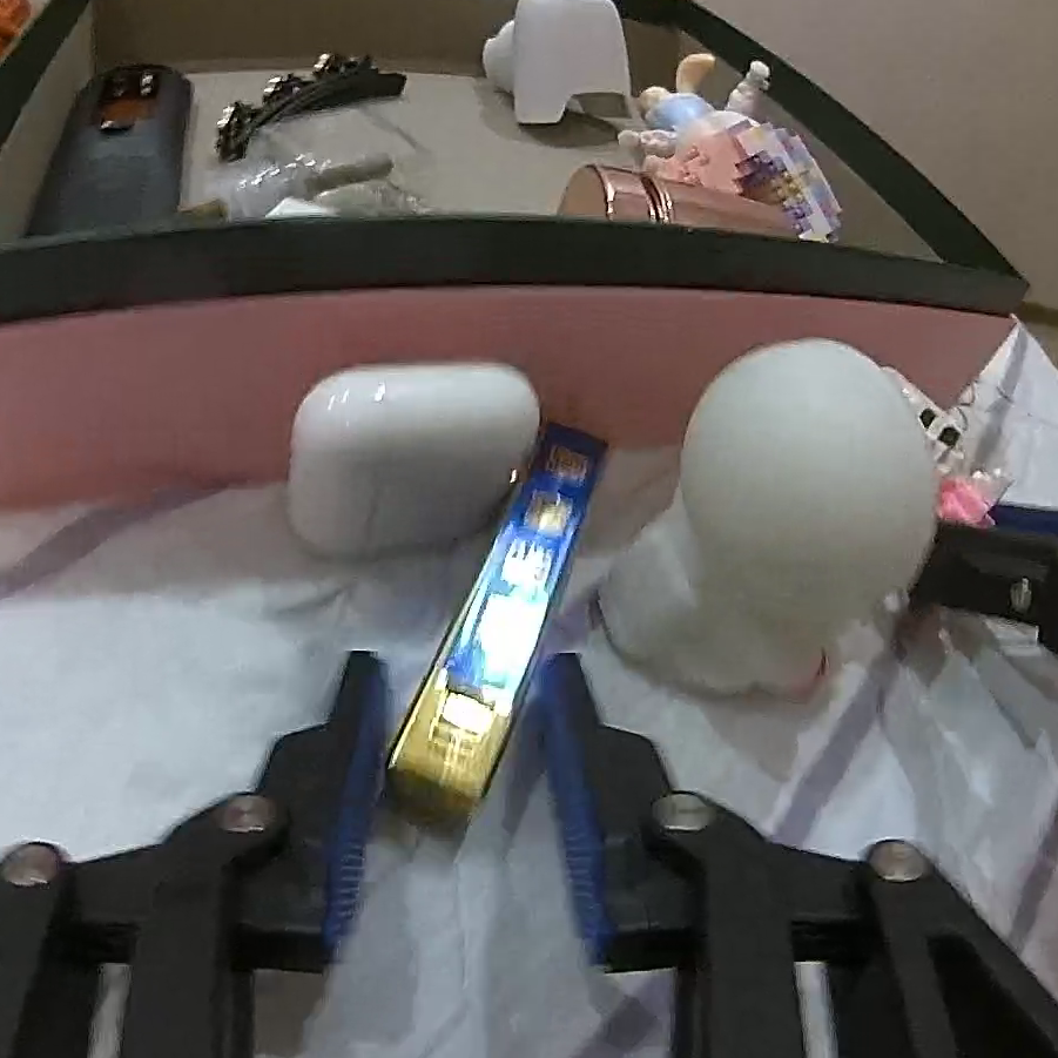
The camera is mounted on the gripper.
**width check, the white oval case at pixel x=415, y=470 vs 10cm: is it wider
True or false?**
False

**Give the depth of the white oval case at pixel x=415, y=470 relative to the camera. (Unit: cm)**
11.6cm

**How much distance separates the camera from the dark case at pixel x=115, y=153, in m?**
0.177m

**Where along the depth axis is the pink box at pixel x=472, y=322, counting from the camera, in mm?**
121mm

